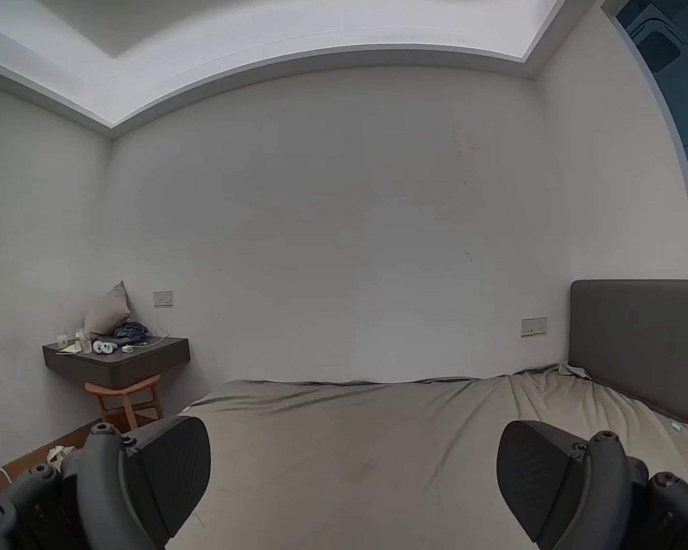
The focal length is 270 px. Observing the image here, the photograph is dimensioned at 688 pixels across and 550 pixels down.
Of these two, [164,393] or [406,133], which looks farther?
[164,393]

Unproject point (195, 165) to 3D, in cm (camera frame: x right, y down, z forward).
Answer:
(-95.7, -71.6, 151.7)

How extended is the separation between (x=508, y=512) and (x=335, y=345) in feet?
3.584

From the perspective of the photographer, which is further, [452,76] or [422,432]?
[452,76]

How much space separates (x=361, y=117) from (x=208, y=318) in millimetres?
1448

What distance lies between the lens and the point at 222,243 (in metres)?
1.469

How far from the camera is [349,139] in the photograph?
4.593 feet

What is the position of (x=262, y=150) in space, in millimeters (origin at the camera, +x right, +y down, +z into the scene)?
(-478, -729, 1460)

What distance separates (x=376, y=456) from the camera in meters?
0.707

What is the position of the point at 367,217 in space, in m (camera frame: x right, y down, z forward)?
(0.117, -0.294, 1.376)

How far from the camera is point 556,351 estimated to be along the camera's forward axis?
121.3cm

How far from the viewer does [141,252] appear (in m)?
1.551

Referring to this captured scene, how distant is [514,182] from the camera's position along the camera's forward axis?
1.280 m

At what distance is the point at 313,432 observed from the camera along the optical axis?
872 mm

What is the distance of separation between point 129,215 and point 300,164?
1338 millimetres

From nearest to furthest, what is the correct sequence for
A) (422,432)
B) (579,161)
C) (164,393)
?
(422,432) < (579,161) < (164,393)

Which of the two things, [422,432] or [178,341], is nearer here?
[422,432]

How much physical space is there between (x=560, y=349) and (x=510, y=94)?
5.261 ft

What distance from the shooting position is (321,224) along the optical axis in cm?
140.3

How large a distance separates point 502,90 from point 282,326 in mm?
1964

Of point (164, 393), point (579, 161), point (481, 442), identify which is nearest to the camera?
point (481, 442)

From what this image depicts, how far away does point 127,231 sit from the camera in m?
1.577

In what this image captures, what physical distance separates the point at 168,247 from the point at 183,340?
0.591m
